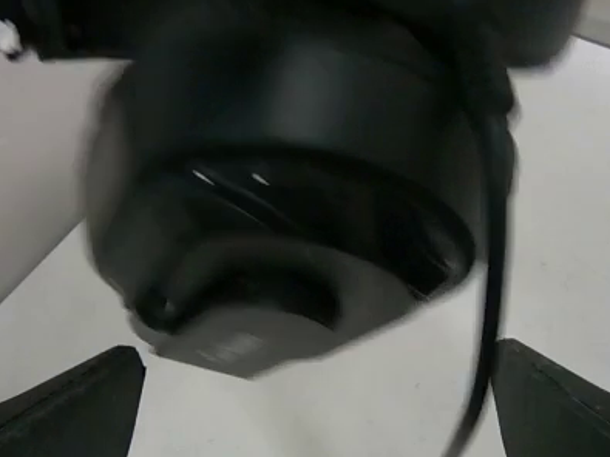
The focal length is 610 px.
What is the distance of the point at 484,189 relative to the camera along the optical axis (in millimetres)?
101

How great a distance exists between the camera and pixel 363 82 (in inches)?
3.37

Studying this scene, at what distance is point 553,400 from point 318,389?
0.39 meters

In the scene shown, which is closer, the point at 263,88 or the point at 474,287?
the point at 263,88

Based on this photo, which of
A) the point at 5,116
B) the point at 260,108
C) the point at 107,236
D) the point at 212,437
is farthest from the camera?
the point at 5,116

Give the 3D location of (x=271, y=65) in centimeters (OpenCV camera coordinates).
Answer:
(-0.5, -2.2, 8.6)

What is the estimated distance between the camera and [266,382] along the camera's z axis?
1.665 ft

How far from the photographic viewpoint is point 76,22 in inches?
8.63

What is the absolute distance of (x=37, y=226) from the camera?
2.613ft

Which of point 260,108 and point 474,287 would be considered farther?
point 474,287

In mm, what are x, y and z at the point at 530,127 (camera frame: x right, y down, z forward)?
(194, -87, 522)

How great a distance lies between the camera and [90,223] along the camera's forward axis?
0.11m

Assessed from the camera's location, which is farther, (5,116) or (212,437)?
(5,116)

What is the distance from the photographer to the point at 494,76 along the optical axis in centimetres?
9.1

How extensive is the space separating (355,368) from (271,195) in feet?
1.33

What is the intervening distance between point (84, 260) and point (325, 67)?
0.66 m

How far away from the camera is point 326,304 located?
10.9 cm

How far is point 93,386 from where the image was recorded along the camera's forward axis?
120mm

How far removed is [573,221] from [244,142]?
43.0cm

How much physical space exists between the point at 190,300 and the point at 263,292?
0.055 feet

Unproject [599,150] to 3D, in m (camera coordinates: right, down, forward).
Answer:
(0.236, -0.062, 0.481)

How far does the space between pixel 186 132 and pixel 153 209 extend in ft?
0.05

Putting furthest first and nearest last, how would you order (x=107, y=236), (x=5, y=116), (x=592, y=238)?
(x=5, y=116) → (x=592, y=238) → (x=107, y=236)
